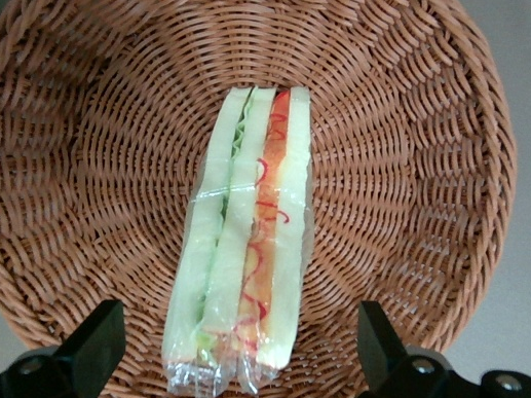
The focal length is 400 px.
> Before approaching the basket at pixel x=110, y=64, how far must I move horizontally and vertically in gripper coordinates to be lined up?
Left by 85 mm, then up by 107 mm
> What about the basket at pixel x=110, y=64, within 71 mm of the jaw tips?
Nope
